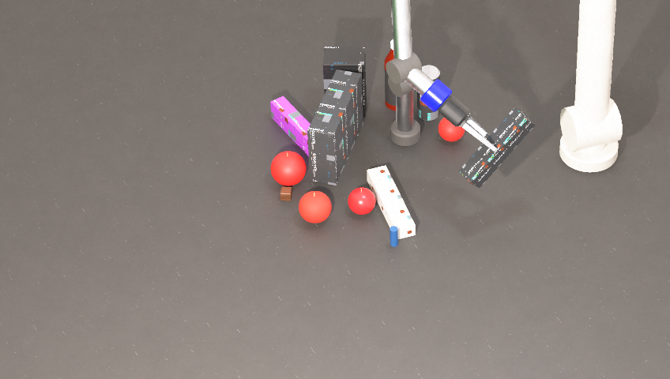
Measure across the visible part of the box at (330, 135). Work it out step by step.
True size ≈ 27.1 cm
Opposite edges: (311, 180), (359, 73)
Size in pixels = √((359 − 311)² + (180 − 73)²) = 117 px
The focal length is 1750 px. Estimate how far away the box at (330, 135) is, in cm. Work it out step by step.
Depth = focal length × true size / size in pixels = 1750 × 27.1 / 117 = 405.3 cm
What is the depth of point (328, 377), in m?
3.597
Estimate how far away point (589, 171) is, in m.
4.002
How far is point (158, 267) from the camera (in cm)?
383.8
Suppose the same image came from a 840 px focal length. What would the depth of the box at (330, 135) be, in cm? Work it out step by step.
Depth = focal length × true size / size in pixels = 840 × 27.1 / 117 = 194.6 cm
